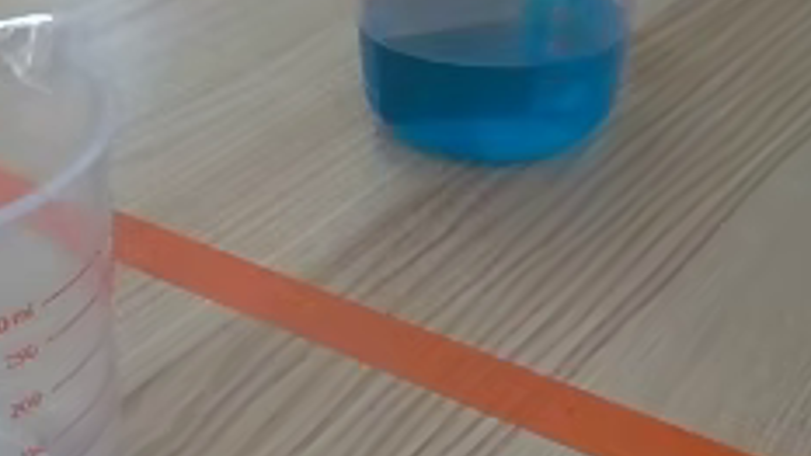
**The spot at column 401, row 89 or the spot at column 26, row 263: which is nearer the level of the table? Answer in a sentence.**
The spot at column 401, row 89 is lower.

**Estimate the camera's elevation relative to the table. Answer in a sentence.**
It's 18.9 centimetres up.

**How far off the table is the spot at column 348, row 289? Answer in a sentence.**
Its height is 0.0 centimetres.

